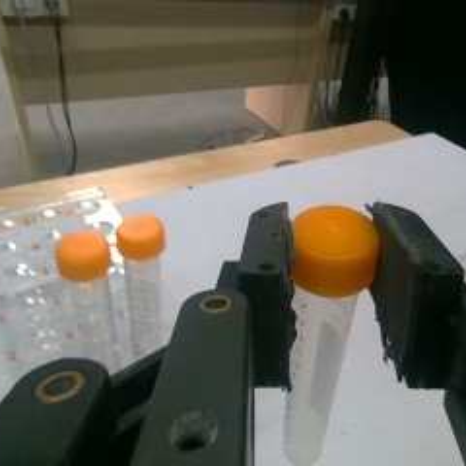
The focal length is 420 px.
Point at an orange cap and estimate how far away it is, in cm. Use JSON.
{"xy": [140, 232], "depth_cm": 18.3}
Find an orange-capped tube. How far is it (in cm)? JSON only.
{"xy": [82, 247], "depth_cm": 17.1}
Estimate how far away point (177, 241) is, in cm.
36.6
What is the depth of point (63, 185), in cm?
44.8
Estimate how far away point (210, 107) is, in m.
2.35
